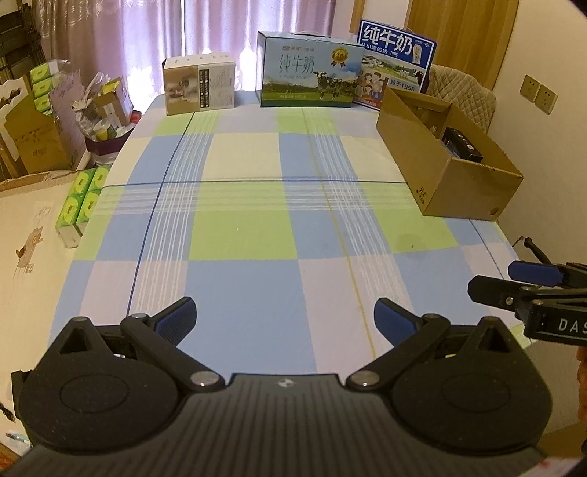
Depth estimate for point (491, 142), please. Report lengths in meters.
0.468 meters
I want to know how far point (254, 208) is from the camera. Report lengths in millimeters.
432 millimeters
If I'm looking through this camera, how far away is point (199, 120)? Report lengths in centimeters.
61.4 centimeters
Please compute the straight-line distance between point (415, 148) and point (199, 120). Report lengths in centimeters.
50.0 centimeters
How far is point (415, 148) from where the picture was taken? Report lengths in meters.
0.475 meters
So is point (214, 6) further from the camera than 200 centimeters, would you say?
nope
